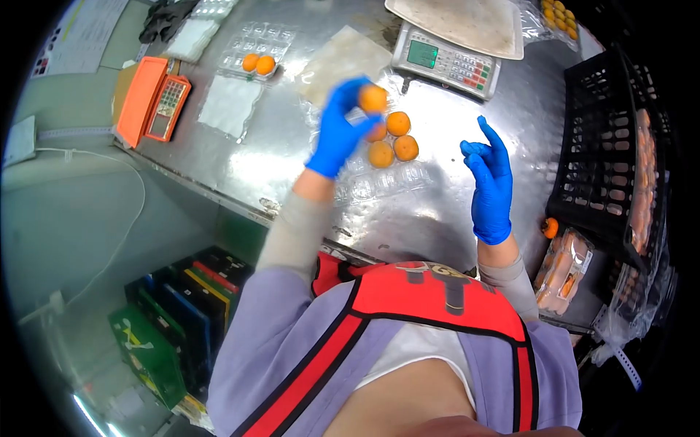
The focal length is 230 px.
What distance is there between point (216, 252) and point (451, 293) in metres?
1.59

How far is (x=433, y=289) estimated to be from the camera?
0.24m

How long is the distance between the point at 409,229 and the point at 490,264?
0.699 feet

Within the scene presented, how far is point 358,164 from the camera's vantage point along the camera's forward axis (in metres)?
0.47

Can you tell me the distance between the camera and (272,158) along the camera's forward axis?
0.50m

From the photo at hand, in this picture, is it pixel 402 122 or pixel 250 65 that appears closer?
pixel 402 122

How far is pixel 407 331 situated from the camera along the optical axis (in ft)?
0.67

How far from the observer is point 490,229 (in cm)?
25.2

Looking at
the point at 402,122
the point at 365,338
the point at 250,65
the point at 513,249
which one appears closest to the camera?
the point at 365,338

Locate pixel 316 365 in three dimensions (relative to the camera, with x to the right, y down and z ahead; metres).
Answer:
(-0.022, 0.134, 0.168)

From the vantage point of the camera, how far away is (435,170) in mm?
446

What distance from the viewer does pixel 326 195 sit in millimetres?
330

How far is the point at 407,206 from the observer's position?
1.527 ft

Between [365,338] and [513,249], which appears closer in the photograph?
[365,338]

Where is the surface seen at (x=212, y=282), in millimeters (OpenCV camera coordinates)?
(-781, 412, 1159)

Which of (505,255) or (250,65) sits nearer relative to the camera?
(505,255)

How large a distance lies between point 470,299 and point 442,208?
10.55 inches

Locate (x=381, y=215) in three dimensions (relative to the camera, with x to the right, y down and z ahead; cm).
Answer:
(8.8, 0.2, 47.9)

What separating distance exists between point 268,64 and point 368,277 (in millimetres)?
524

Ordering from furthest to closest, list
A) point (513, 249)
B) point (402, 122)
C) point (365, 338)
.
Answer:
1. point (402, 122)
2. point (513, 249)
3. point (365, 338)

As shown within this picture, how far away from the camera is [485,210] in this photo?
0.25 m

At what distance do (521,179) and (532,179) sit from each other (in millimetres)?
39

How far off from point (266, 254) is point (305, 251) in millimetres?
65
